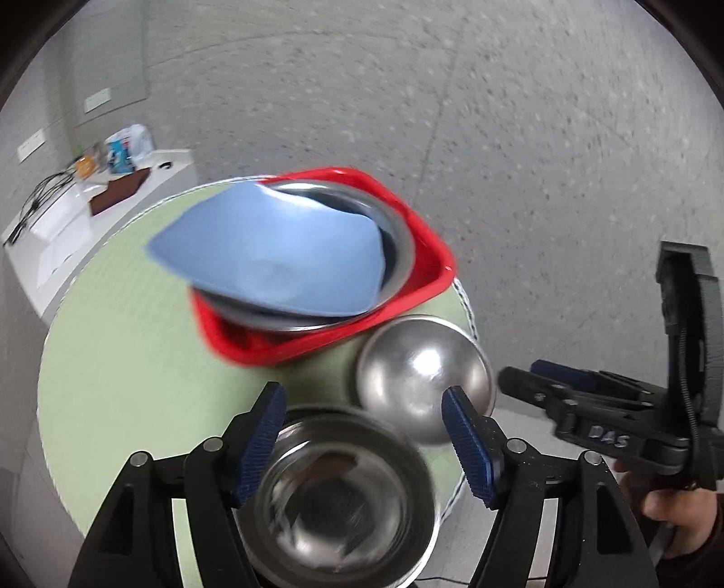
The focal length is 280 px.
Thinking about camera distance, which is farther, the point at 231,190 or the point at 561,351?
the point at 561,351

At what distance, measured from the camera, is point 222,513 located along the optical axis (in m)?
0.047

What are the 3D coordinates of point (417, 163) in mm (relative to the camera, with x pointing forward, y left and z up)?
(467, -99, 278)

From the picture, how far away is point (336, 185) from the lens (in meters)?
0.273

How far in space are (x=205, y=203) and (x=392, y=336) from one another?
19.7cm

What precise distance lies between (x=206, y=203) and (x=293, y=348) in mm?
150

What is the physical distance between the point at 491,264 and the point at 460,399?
568 mm

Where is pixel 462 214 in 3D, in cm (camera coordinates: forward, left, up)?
(51.9, -19.7, 19.9)

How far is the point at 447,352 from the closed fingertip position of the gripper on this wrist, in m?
0.118

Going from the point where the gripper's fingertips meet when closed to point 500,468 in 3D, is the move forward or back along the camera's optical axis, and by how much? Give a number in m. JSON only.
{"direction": "back", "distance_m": 0.065}

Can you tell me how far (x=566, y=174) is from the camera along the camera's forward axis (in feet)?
1.186

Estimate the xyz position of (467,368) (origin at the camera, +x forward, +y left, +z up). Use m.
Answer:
(0.216, -0.084, -0.046)

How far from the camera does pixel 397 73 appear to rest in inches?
13.27

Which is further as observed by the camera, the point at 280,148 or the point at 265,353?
the point at 280,148

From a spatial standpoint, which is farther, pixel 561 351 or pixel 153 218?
pixel 561 351

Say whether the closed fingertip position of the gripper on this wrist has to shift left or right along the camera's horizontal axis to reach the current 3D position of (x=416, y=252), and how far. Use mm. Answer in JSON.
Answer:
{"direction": "right", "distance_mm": 48}

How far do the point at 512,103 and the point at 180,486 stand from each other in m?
0.548

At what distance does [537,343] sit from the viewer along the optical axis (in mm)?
729

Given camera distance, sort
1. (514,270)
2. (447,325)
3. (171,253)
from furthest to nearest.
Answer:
(514,270)
(447,325)
(171,253)

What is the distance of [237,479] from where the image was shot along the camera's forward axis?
0.062 m

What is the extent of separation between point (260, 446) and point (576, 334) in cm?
84.5

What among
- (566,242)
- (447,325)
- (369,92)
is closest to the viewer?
(447,325)

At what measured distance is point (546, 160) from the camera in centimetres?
36.1

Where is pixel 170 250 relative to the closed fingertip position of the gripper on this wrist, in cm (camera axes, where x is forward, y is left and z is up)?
(1.2, 12.2, 7.4)

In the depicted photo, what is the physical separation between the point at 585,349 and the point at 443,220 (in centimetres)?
61.0

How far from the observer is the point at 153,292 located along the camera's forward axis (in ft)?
0.906

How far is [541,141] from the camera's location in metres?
0.339
